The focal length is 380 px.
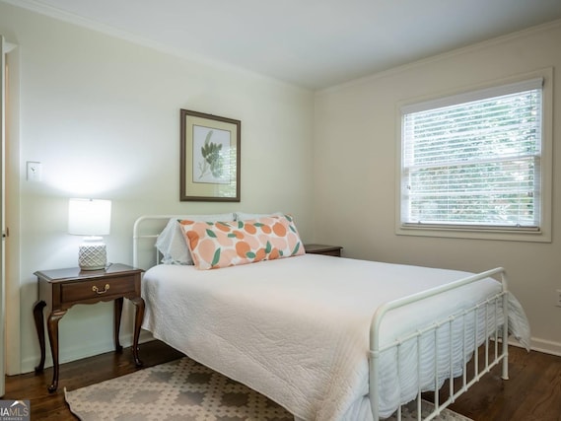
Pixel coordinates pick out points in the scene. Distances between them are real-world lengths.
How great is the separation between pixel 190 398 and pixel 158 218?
1.41 metres

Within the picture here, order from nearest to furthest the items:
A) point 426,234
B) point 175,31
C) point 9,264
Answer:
point 9,264, point 175,31, point 426,234

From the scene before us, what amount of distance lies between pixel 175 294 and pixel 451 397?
5.16 ft

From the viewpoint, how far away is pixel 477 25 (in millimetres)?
2663

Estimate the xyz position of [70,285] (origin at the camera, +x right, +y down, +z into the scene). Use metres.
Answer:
(-1.22, 0.43, 2.20)

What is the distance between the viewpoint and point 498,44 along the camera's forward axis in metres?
2.90

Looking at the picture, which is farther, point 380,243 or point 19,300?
point 380,243

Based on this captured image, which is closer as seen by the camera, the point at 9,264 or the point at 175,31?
the point at 9,264

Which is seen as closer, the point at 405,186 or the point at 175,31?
the point at 175,31

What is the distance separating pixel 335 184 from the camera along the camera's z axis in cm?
407

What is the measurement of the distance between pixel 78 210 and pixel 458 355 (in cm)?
230

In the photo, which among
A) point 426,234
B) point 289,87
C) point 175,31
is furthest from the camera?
point 289,87

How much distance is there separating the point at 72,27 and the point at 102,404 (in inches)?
93.9

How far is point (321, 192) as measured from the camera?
4228 millimetres

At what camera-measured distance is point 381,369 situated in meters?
1.38

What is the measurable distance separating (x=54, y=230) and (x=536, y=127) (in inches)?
137

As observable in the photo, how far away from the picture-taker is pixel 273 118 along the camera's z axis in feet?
12.8

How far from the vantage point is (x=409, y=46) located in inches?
120

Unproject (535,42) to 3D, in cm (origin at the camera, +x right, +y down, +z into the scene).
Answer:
(186, -122, 274)

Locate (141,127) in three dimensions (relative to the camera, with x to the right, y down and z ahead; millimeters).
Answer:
(-1073, -639, 2927)

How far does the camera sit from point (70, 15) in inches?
99.9

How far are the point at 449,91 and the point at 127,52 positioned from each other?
8.50 feet

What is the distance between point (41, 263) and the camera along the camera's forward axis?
8.15ft
